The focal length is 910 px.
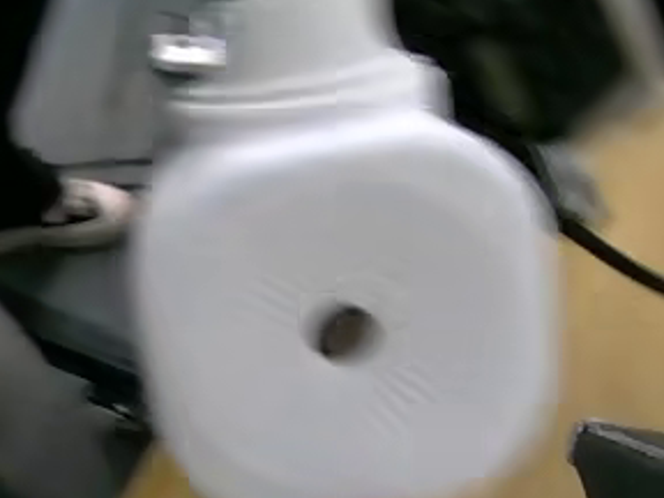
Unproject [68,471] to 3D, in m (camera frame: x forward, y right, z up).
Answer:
(0.449, -0.137, -0.116)

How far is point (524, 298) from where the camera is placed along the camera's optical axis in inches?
5.33

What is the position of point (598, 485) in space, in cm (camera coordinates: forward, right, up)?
(10.1, 2.9, -2.6)

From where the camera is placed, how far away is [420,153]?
0.127 metres

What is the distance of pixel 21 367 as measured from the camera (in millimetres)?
424

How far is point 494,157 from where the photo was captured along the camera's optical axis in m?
0.136

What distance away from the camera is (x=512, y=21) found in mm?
199

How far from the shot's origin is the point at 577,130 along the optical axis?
20.6 centimetres

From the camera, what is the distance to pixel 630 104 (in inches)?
7.87

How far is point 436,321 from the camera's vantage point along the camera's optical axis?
131mm

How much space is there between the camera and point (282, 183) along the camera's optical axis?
121 millimetres
